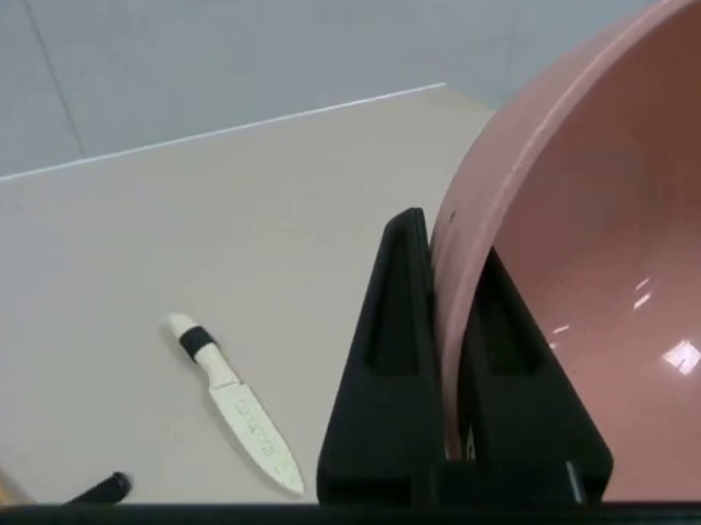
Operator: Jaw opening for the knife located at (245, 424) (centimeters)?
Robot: Looks like 2.7 centimeters.
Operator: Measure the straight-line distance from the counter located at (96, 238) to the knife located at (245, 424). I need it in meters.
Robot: 0.349 meters or so.
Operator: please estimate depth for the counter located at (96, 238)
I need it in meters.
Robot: Looks like 0.582 meters.
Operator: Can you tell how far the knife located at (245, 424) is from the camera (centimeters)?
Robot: Somewhere near 37.5 centimeters.
